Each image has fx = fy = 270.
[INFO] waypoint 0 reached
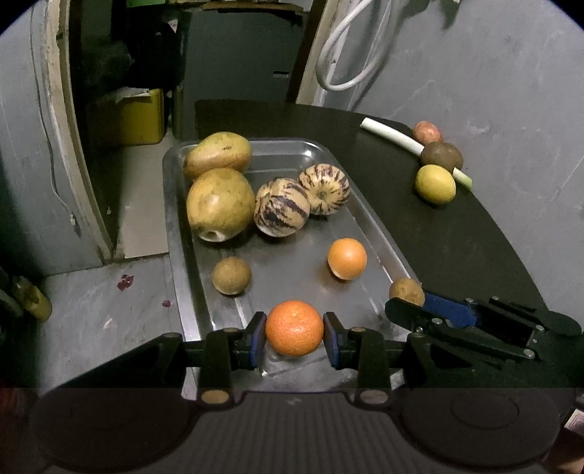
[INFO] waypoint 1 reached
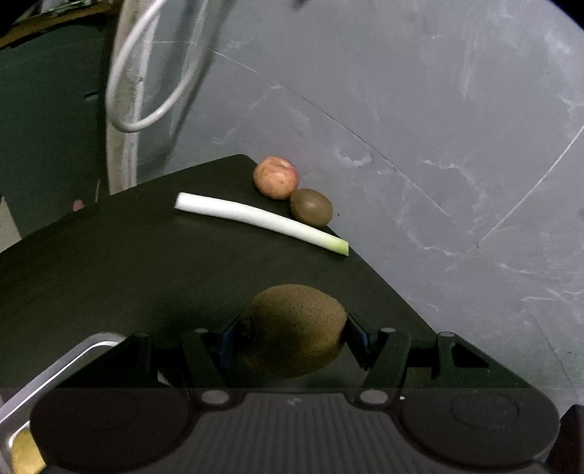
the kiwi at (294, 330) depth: 13 cm.
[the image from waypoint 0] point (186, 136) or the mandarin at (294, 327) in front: The mandarin at (294, 327).
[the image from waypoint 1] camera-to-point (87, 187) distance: 82 cm.
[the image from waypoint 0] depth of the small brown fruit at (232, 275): 18 cm.
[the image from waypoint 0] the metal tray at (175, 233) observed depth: 20 cm.
